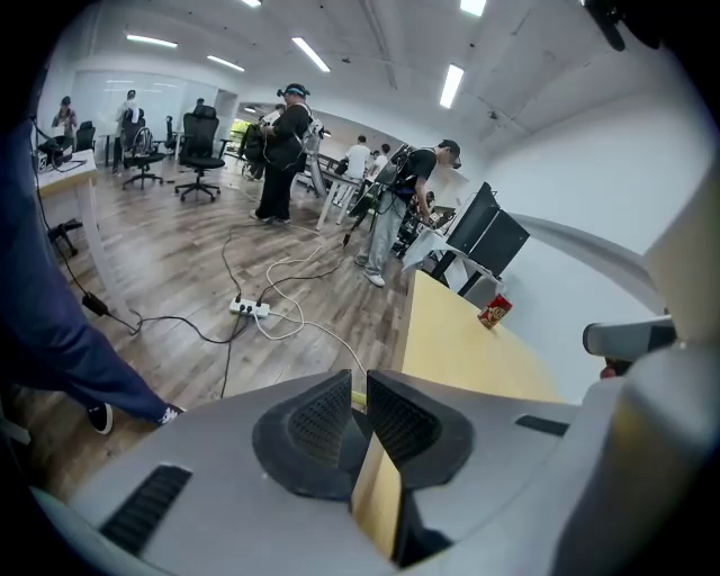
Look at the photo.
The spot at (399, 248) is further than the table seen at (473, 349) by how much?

9.1 ft

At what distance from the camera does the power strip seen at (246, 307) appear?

2.9 ft

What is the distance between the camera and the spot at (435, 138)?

10.1 ft

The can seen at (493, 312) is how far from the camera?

1.2 ft

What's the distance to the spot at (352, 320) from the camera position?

4.1 ft

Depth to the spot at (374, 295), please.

5.3 ft

